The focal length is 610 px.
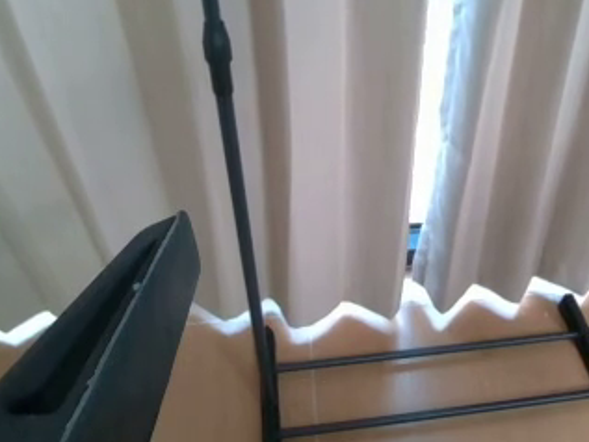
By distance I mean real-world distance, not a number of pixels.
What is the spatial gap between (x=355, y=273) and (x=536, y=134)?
1.721ft

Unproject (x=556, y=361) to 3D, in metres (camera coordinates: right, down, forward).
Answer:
(0.624, 0.334, 1.383)

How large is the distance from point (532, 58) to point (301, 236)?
0.568m

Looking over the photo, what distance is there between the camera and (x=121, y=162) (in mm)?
1212

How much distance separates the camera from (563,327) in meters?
1.447

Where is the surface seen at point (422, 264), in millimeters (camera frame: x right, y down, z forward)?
(311, 105, 1461)

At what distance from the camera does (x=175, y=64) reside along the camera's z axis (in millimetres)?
1076

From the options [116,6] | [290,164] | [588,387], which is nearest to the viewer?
[116,6]

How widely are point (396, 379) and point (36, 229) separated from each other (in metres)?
0.834

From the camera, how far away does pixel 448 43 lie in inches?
41.94

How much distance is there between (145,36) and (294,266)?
1.781ft

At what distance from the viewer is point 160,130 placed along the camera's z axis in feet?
3.870

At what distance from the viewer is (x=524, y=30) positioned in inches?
40.95

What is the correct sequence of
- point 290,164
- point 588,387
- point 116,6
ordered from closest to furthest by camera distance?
point 116,6
point 290,164
point 588,387

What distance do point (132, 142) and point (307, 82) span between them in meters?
0.352

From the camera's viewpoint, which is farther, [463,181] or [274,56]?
[463,181]

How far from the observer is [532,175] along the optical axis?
1.217 m

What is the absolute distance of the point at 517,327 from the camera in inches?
57.59

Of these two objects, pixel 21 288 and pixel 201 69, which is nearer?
pixel 201 69

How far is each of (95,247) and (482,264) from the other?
2.876ft

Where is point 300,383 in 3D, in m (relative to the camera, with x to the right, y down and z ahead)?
(0.014, 0.375, 1.410)

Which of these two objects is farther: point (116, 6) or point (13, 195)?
point (13, 195)

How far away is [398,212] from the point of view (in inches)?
50.32
